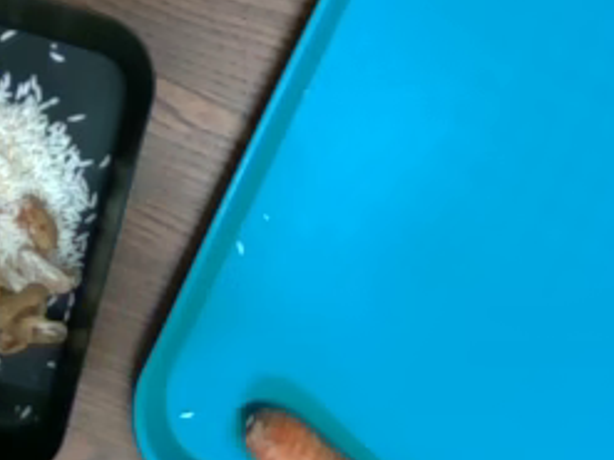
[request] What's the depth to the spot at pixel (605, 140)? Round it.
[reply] 39 cm.
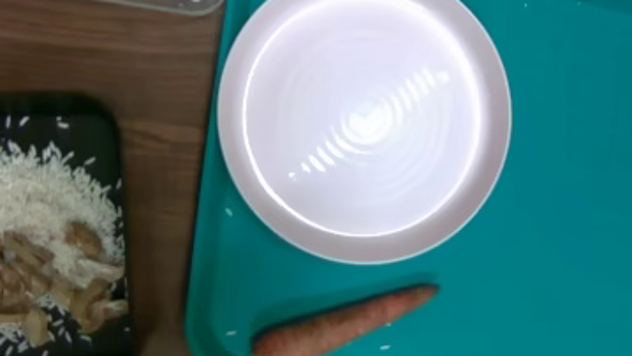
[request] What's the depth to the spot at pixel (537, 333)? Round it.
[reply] 40 cm.
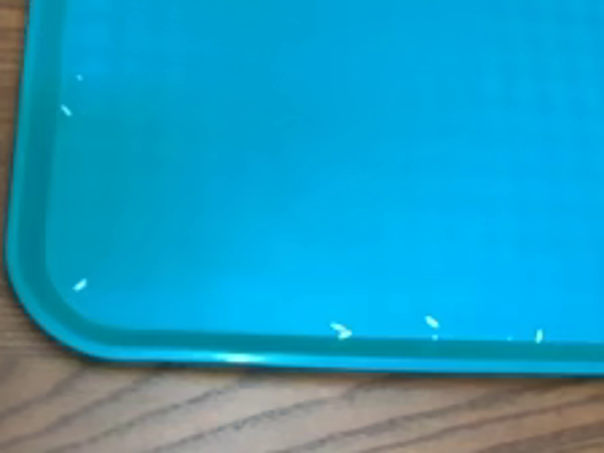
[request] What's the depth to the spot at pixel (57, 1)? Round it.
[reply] 39 cm.
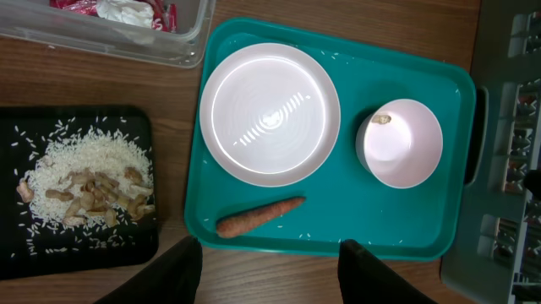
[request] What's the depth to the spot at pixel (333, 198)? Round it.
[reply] 40 cm.
